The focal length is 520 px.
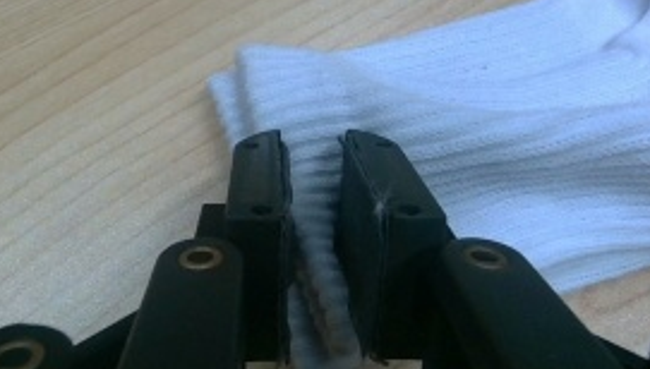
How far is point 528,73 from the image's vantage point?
12.3cm

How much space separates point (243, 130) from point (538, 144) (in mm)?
58

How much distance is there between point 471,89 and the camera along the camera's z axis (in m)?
0.12

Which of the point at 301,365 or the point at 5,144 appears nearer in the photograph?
the point at 301,365

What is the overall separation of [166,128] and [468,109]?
0.07 metres

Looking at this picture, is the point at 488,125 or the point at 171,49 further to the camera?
the point at 171,49

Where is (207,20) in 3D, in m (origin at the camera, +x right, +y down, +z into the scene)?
(-0.032, -0.045, 0.138)

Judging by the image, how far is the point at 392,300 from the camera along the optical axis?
7.7 cm

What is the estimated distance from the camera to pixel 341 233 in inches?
3.78

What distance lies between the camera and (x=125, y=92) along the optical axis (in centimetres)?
12.7

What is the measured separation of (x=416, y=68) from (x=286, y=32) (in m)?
0.04

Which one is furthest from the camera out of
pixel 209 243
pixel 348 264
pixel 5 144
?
pixel 5 144

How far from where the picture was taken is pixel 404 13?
14.3 cm

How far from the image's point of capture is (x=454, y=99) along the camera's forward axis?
113 mm

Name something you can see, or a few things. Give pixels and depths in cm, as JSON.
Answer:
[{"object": "sock", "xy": [533, 149], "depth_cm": 10.4}]

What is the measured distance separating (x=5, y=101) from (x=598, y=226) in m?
0.14

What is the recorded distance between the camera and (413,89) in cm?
11.6

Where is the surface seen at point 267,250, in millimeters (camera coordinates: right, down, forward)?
(-8, 9, 72)
